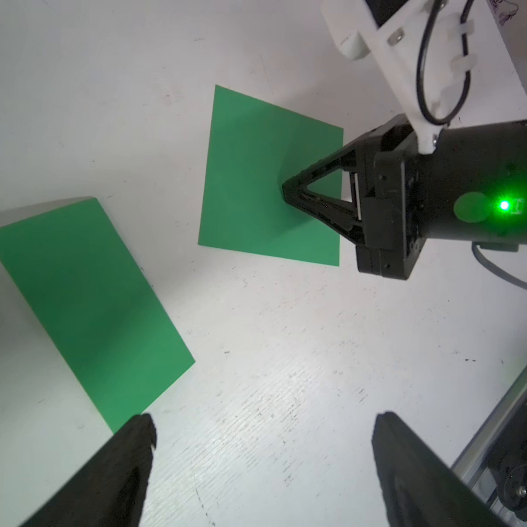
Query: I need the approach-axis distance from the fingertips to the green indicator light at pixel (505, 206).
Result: 7.1 centimetres
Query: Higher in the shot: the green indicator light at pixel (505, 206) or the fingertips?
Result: the green indicator light at pixel (505, 206)
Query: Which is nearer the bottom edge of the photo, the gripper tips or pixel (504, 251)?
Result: the gripper tips
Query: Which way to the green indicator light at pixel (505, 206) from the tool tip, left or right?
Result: right
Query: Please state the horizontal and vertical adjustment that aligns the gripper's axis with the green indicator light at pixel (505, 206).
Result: right 11.1 centimetres; up 4.7 centimetres
